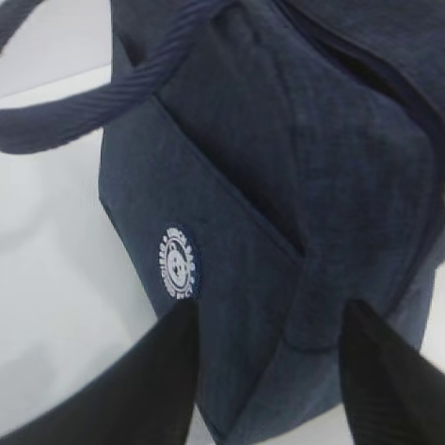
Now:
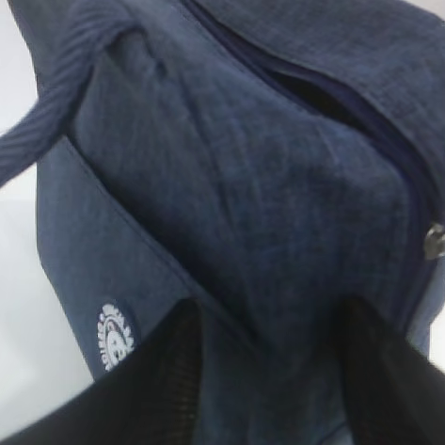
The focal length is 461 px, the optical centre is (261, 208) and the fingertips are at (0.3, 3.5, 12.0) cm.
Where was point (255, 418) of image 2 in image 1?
[292, 313]
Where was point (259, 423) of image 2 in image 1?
[294, 318]
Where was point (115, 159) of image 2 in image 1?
[191, 108]
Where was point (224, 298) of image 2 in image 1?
[276, 221]
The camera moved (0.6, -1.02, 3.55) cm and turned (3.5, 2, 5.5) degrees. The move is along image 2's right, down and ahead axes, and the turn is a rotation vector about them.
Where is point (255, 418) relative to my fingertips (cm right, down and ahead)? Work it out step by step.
Match in image 1: (292, 313)
Lens distortion: small
Without the rotation = (292, 313) rotated by (-3.5, -2, -5.5) degrees = (288, 340)
Shift in y = 340 - 418 = -78 px
Pixels from centre = 340 - 208 = 132 px
Depth = (focal length * move down - pixels from centre * move ahead) / shift = (461 * (-1.02) - 132 * 3.55) / (-78) = (-470.22 - 468.6) / (-78) = -938.82 / (-78) = 12.0 cm
Right of the camera = (x - centre x) * depth / focal length = (255 - 261) * 12.0 / 461 = -0.2 cm
Down from the camera = (y - centre y) * depth / focal length = (418 - 208) * 12.0 / 461 = 5.5 cm
From the fingertips = (right, down, depth) - fingertips = (-0.2, 5.5, 12.0) - (0.3, 3.5, 12.0) = (-0.5, 2.0, 0.0) cm
Between the fingers? maybe
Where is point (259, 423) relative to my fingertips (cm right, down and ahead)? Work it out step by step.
Match in image 1: (294, 318)
Lens distortion: small
Without the rotation = (294, 318) rotated by (-3.5, -2, -5.5) degrees = (290, 345)
Shift in y = 345 - 423 = -78 px
Pixels from centre = 345 - 208 = 137 px
Depth = (focal length * move down - pixels from centre * move ahead) / shift = (461 * (-1.02) - 137 * 3.55) / (-78) = (-470.22 - 486.35) / (-78) = -956.57 / (-78) = 12.3 cm
Right of the camera = (x - centre x) * depth / focal length = (259 - 261) * 12.3 / 461 = -0.1 cm
Down from the camera = (y - centre y) * depth / focal length = (423 - 208) * 12.3 / 461 = 5.7 cm
From the fingertips = (right, down, depth) - fingertips = (-0.1, 5.7, 12.3) - (0.3, 3.5, 12.0) = (-0.4, 2.2, 0.3) cm
Between the fingers? no
